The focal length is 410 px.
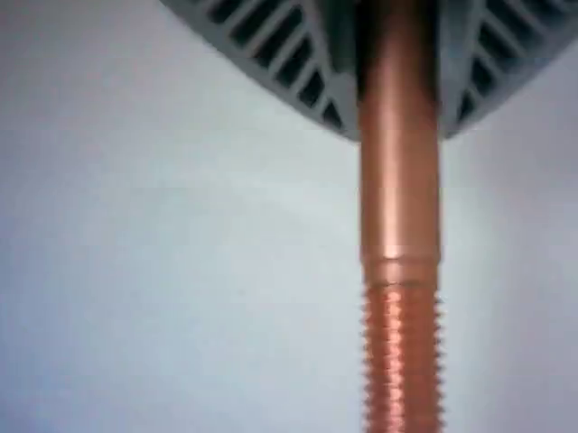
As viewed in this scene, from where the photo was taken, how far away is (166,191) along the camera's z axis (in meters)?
0.161

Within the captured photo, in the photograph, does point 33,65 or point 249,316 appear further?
point 249,316

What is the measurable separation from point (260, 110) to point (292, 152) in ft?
0.067

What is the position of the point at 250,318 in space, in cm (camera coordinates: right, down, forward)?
(-1.3, 5.1, 19.3)

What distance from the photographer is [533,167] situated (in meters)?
0.169

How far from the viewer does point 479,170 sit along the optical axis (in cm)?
16.8

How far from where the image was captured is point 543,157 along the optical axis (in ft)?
0.549

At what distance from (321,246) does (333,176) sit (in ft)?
0.108

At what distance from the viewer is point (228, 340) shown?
197mm

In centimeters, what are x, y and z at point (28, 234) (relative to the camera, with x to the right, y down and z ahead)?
(-10.0, 0.9, 16.4)

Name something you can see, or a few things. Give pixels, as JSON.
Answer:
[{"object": "copper bolt", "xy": [399, 225]}]

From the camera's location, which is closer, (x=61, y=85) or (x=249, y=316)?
(x=61, y=85)

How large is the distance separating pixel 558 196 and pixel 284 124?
123 mm

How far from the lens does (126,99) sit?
0.466 ft

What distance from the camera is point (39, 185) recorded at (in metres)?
0.155

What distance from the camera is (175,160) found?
6.09 inches

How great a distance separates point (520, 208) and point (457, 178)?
35 millimetres
